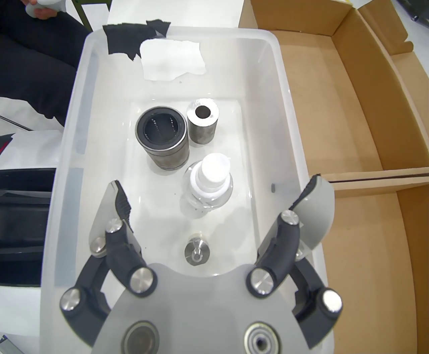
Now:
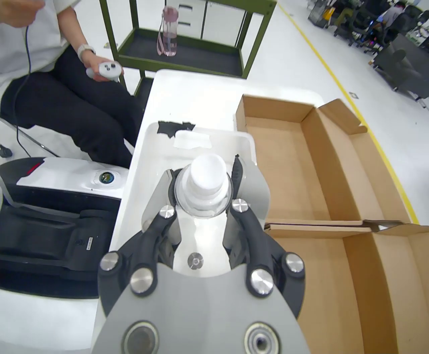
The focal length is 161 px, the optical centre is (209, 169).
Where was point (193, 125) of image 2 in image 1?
[167, 24]
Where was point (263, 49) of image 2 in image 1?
out of view
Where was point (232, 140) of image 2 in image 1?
[239, 49]
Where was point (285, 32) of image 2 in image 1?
out of view
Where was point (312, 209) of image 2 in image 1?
[358, 155]
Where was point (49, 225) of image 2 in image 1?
[36, 209]
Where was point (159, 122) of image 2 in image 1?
[105, 29]
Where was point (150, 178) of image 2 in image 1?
[121, 135]
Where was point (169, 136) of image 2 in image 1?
[131, 57]
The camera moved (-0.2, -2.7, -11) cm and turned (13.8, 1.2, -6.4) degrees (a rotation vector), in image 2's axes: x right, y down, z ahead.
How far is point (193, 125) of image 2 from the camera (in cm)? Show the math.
In image 1: (167, 24)
Lens distortion: too large to triangulate
Depth by eye: about 29.1 cm
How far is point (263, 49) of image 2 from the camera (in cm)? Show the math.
In image 1: out of view, so can't triangulate
Depth by eye: about 196.5 cm
